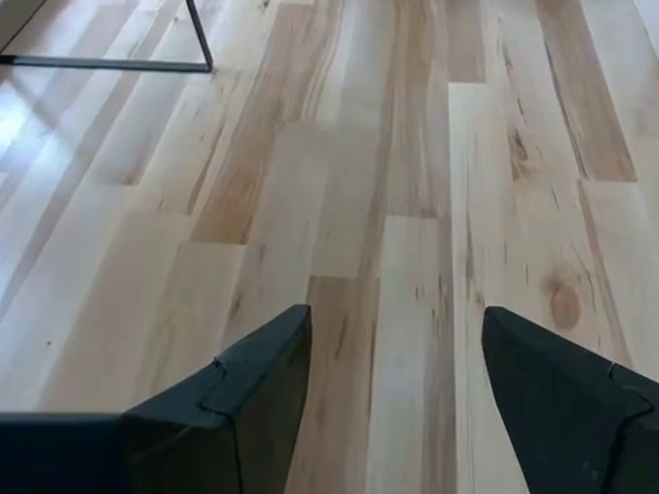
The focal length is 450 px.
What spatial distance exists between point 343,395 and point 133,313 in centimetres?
13.4

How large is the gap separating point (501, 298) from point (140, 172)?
0.869ft

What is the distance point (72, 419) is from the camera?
0.119ft

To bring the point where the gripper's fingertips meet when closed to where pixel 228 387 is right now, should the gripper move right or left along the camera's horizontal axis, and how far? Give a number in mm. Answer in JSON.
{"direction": "left", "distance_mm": 34}

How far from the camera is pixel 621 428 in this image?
0.06 metres

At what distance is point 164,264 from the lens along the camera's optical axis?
0.947ft

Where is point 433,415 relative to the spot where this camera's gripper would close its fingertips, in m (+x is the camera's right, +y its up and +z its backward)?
(0.034, -0.067, -0.116)

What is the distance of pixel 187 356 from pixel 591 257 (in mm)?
249

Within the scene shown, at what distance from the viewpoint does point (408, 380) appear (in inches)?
9.25

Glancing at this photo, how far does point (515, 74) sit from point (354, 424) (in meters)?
0.31

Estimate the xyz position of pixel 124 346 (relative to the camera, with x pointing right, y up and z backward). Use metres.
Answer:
(-0.115, -0.056, -0.260)

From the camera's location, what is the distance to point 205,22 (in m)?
0.44

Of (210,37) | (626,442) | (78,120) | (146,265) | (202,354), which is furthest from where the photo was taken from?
(210,37)

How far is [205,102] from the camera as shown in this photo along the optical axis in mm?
373

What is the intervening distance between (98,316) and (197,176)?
0.12 meters

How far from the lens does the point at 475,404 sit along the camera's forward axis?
0.23m

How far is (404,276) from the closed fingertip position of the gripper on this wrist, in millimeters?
163

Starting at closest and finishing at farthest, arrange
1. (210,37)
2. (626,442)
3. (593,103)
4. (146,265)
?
(626,442)
(146,265)
(593,103)
(210,37)

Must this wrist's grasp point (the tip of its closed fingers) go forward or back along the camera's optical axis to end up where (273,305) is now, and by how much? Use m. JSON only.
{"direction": "forward", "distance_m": 0.158}

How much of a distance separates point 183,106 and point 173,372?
0.22 meters

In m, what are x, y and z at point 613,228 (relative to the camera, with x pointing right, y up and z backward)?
(0.186, 0.012, -0.276)

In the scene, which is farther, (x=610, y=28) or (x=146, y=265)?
(x=610, y=28)

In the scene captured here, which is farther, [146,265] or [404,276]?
[146,265]

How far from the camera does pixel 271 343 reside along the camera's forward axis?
0.08 meters

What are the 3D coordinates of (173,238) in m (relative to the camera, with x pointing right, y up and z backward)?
(-0.101, 0.006, -0.299)

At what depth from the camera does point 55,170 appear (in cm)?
34.1

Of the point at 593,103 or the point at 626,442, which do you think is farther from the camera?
the point at 593,103
